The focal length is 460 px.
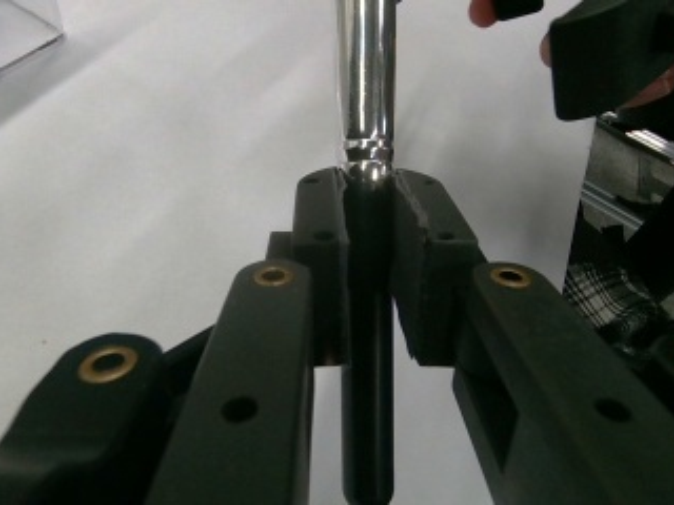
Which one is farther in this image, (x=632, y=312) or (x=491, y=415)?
(x=632, y=312)

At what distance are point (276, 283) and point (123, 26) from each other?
242 millimetres

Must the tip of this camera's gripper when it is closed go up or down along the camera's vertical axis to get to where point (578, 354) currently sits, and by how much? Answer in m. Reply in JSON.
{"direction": "down", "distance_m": 0.018}

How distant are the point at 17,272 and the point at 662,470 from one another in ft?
0.646

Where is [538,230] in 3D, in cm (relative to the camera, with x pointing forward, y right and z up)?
(25.7, 11.3, 1.2)

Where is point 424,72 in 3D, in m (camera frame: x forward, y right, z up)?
(0.303, 0.058, 0.120)

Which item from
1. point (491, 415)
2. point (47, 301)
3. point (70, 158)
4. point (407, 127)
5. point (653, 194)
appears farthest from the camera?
point (653, 194)

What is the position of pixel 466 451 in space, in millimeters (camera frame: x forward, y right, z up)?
(180, 51, -79)

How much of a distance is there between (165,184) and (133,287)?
0.172ft

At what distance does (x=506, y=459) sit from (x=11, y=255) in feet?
0.605

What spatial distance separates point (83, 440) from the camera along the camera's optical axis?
0.049m

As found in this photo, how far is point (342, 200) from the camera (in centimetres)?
9.8

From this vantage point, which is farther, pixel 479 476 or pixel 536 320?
pixel 479 476

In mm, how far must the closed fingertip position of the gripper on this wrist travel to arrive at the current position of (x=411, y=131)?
178

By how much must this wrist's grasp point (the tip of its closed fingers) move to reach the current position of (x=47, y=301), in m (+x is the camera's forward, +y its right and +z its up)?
(0.060, -0.112, -0.023)

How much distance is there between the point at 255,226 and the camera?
8.15 inches

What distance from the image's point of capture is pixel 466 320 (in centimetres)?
8.3

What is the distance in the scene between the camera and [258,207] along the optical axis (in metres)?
0.213

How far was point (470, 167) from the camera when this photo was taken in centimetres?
26.7

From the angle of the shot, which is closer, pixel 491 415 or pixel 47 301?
pixel 491 415

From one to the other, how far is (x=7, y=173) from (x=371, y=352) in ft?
0.589

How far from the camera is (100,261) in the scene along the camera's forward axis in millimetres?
180

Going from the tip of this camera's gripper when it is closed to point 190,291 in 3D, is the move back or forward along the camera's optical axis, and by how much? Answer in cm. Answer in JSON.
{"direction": "forward", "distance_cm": 7.6}

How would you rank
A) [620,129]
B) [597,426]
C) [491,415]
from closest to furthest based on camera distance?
1. [597,426]
2. [491,415]
3. [620,129]

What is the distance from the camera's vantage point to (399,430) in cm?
17.7

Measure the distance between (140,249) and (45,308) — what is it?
4.0 centimetres

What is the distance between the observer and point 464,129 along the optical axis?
284 millimetres
